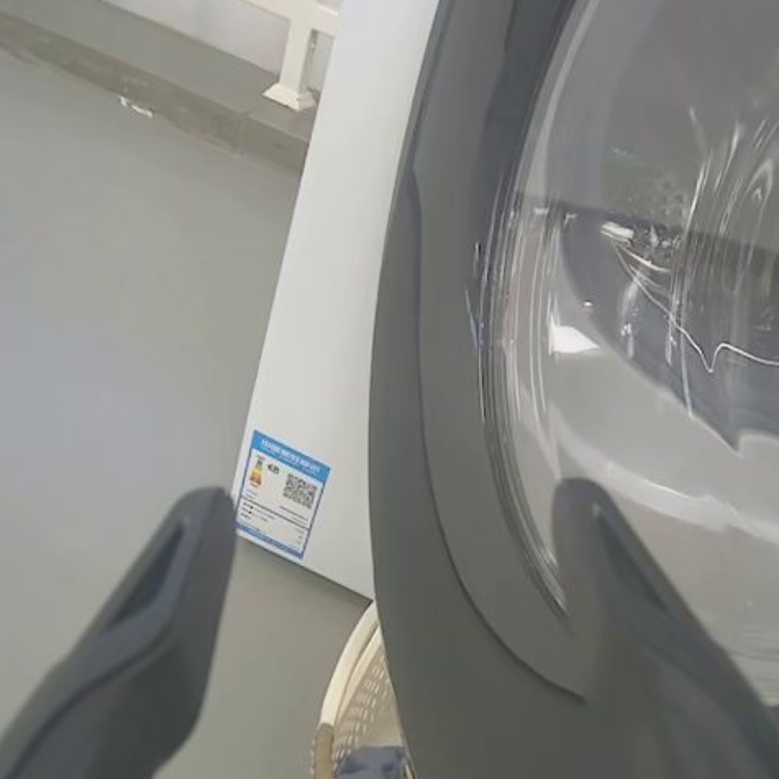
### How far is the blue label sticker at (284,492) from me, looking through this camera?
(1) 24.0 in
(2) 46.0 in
(1)

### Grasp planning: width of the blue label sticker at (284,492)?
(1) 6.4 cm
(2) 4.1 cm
(1)

